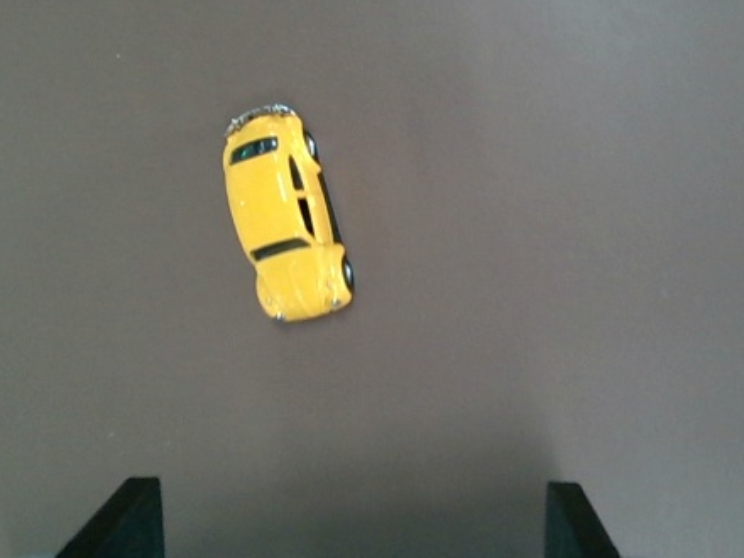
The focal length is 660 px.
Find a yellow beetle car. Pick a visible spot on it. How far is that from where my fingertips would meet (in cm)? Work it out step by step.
Where the fingertips would meet: at (360, 496), depth ≈ 16.4 cm
Yellow beetle car: at (276, 191), depth ≈ 30.5 cm
Ahead = object depth - fingertip depth = 30.5 - 16.4 = 14.1 cm
Right of the fingertips ≈ -4.8 cm
Down from the fingertips ≈ -9.1 cm
Total distance = √(ahead² + right² + down²) = √(14.1² + (-4.8)² + (-9.1)²) = 17.5 cm
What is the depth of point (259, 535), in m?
0.363
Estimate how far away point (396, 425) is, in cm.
34.5
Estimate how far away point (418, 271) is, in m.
0.338
